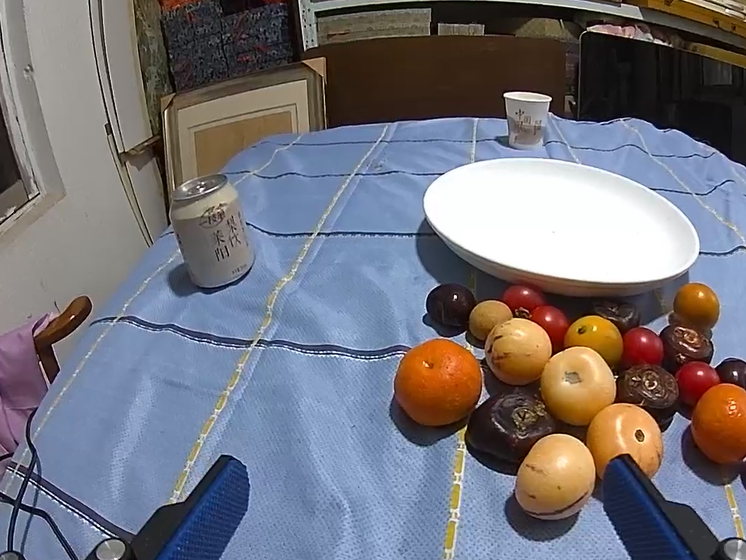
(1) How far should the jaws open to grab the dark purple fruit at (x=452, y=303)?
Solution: 3.1 centimeters.
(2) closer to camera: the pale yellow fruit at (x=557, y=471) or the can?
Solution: The pale yellow fruit.
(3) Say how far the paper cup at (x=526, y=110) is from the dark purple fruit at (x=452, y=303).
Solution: 43.3 centimeters.
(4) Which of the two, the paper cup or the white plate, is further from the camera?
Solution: The paper cup.
